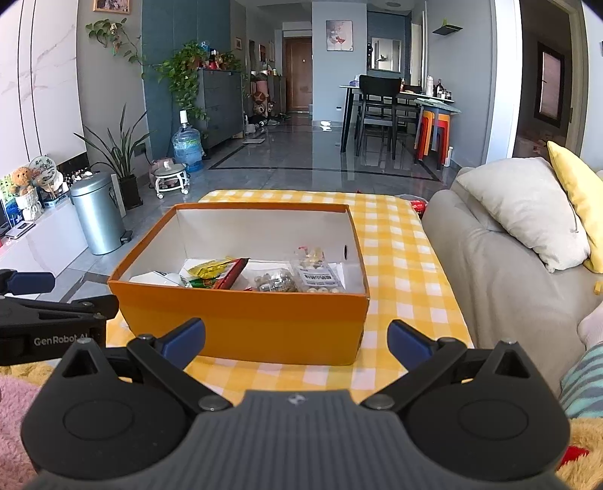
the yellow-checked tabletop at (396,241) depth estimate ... 552 mm
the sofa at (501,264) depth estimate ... 512 mm
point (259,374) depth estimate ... 309 mm
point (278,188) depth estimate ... 1961 mm
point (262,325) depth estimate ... 284 mm
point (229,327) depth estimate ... 290 mm
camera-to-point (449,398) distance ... 54 mm
